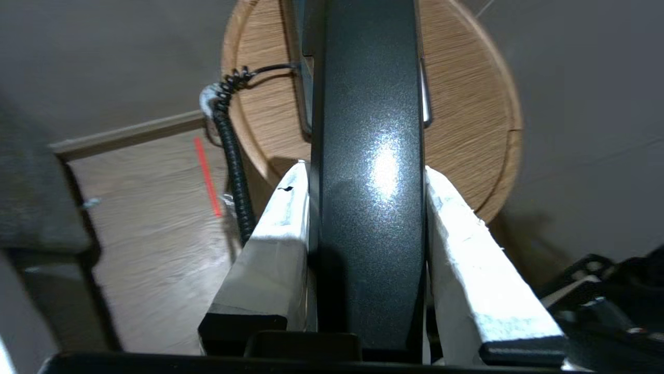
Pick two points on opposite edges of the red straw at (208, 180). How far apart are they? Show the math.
True span: about 23.9 cm
Opposite edges: (196, 137), (218, 217)
Span in the image = sqrt((218 - 196)^2 + (217 - 137)^2) = 83 px
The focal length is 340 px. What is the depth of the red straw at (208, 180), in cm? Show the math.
Distance from the camera = focal length * true span / span in the image = 340 * 23.9 / 83 = 97.9 cm
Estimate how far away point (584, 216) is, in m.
0.943
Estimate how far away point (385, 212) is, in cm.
10.0
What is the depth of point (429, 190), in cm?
10.2
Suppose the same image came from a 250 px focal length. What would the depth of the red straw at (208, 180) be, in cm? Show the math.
Distance from the camera = focal length * true span / span in the image = 250 * 23.9 / 83 = 72.0 cm
